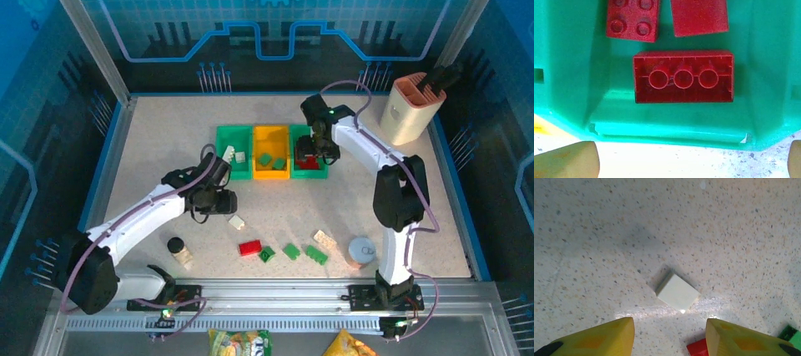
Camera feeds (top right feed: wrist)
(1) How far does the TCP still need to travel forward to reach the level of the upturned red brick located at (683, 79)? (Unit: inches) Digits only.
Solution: 2.9
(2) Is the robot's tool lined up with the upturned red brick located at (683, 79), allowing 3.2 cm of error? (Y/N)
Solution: Y
